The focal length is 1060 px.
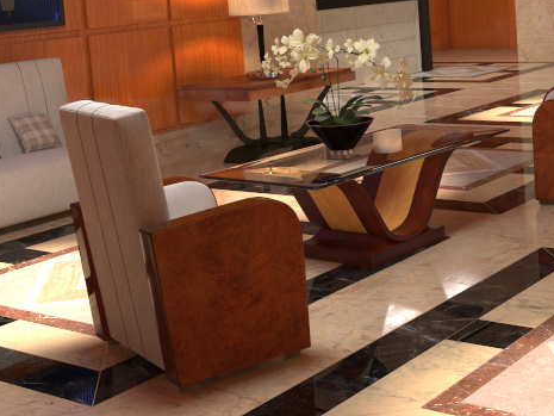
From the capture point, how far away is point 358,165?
15.7 ft

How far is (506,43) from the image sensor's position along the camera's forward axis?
16.2m

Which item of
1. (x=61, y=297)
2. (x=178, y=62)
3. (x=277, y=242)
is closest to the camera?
(x=277, y=242)

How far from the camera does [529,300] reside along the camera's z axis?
426 cm

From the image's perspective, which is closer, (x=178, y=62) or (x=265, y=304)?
(x=265, y=304)

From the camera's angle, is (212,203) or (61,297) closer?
(212,203)

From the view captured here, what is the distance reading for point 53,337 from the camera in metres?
4.38

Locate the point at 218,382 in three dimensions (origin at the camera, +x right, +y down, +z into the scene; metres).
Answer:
(-0.19, 0.59, 3.75)

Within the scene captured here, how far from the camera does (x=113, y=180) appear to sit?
362 cm

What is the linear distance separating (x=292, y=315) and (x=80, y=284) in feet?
5.35

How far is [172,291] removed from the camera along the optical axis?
354 cm

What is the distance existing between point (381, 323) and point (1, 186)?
282 centimetres

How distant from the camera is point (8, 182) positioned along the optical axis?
6169 mm

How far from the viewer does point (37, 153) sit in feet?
21.4

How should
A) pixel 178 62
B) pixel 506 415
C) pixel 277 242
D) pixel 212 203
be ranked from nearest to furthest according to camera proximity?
pixel 506 415
pixel 277 242
pixel 212 203
pixel 178 62

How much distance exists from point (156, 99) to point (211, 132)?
0.69 metres

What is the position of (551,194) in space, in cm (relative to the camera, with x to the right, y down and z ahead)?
(151, -7, 575)

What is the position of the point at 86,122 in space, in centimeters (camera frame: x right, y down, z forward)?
(-65, -30, 368)

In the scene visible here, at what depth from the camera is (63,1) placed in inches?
285

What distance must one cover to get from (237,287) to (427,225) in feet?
5.92

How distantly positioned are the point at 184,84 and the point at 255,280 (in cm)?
466

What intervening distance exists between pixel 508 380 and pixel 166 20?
5147 millimetres

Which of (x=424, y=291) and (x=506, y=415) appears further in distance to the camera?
(x=424, y=291)
